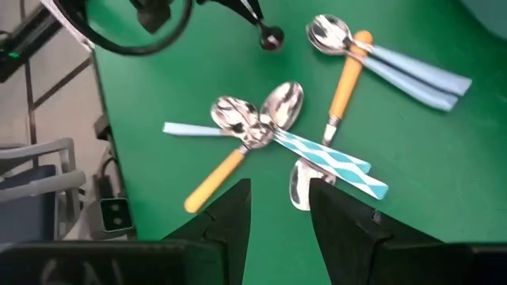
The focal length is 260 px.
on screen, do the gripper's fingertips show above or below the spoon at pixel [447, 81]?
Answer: below
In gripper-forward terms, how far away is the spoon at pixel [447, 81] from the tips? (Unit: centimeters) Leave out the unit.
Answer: 12.9
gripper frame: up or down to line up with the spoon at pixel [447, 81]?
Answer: up
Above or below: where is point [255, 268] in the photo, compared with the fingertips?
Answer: below
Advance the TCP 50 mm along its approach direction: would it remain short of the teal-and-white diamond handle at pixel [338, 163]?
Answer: yes
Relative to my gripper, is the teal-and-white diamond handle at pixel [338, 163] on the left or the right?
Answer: right
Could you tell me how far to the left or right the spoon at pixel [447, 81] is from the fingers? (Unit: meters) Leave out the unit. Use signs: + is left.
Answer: -0.155
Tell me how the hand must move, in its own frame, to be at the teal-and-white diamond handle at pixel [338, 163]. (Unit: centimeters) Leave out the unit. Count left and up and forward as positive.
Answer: -6.6, -4.4, 12.2
